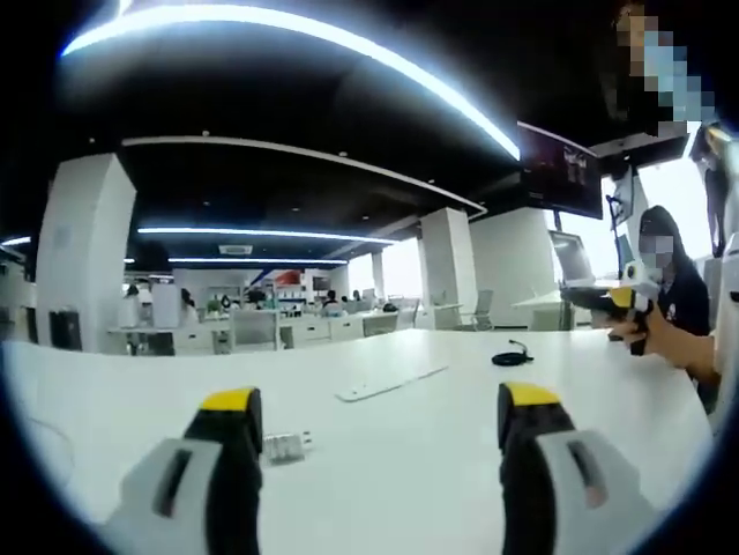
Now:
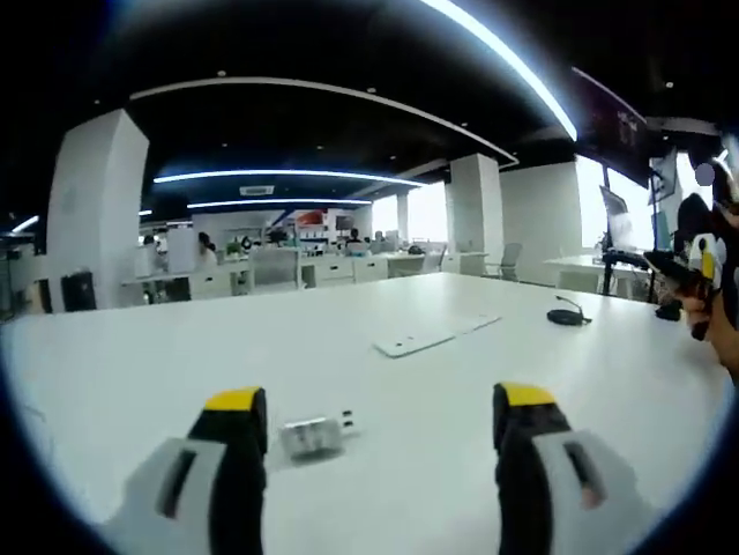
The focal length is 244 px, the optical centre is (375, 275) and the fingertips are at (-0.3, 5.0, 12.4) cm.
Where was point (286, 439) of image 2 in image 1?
[266, 447]
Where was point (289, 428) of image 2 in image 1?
[267, 439]
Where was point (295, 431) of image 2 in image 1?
[271, 442]
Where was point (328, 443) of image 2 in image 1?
[293, 452]
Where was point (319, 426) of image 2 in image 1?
[286, 439]
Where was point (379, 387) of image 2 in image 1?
[335, 421]
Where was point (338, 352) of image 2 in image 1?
[308, 398]
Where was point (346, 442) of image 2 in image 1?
[307, 454]
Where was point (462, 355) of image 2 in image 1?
[411, 398]
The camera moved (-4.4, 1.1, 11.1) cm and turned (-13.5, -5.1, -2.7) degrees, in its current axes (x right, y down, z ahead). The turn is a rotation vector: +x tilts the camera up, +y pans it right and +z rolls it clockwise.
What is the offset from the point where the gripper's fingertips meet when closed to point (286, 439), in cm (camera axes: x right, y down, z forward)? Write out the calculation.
In image 1: (266, 447)
Lens distortion: too large to triangulate
Estimated depth ≈ 14.3 cm
Right of the camera ≈ -6.6 cm
Down from the camera ≈ 12.3 cm
From the fingertips = (right, down, depth) − fingertips = (-6.6, 12.3, 14.3) − (-0.3, 5.0, 12.4) = (-6.3, 7.3, 1.9) cm
Between the fingers? no
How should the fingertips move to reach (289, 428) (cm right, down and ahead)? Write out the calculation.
In image 1: (267, 439)
Lens distortion: too large to triangulate
Estimated depth ≈ 14.5 cm
Right of the camera ≈ -6.3 cm
Down from the camera ≈ 11.2 cm
From the fingertips = (right, down, depth) − fingertips = (-6.3, 11.2, 14.5) − (-0.3, 5.0, 12.4) = (-6.0, 6.2, 2.1) cm
Between the fingers? no
